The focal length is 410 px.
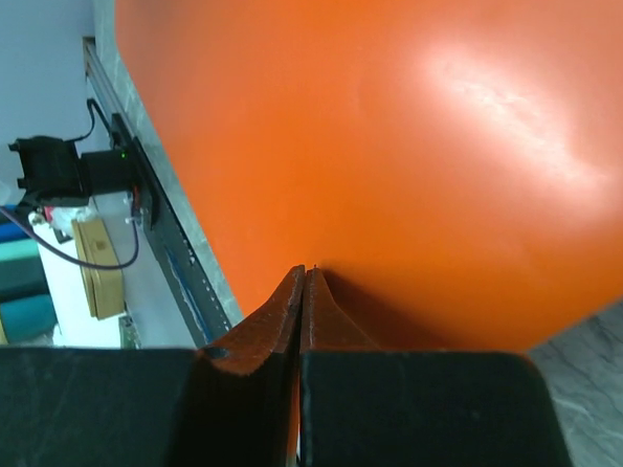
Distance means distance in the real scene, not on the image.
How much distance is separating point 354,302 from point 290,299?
1.66 inches

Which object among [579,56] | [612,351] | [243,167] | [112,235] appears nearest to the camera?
[579,56]

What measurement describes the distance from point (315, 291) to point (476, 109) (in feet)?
0.207

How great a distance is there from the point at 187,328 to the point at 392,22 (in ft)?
1.660

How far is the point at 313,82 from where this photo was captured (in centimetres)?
14.2

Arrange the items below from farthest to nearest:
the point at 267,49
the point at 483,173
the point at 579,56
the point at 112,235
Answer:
the point at 112,235 > the point at 267,49 > the point at 483,173 > the point at 579,56

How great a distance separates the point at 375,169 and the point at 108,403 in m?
0.107

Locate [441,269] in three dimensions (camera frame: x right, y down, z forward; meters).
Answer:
(0.036, 0.010, 0.114)

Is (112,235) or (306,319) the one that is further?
(112,235)

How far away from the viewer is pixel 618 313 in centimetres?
12.9

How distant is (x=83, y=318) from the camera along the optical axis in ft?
3.710

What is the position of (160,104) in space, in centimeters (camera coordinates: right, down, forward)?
(-10.7, -9.1, 29.0)

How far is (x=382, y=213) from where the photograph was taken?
127 mm

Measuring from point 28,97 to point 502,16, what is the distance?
35.01 inches

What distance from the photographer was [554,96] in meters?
0.083

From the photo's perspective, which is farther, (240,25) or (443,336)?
(240,25)

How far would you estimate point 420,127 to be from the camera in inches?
4.34

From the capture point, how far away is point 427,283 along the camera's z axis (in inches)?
4.65

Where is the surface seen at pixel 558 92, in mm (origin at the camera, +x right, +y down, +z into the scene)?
(51, -29, 82)

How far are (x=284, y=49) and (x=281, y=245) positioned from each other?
0.079m

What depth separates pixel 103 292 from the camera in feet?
3.091

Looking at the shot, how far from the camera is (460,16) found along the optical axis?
0.095 m

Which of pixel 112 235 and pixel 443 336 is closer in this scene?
pixel 443 336
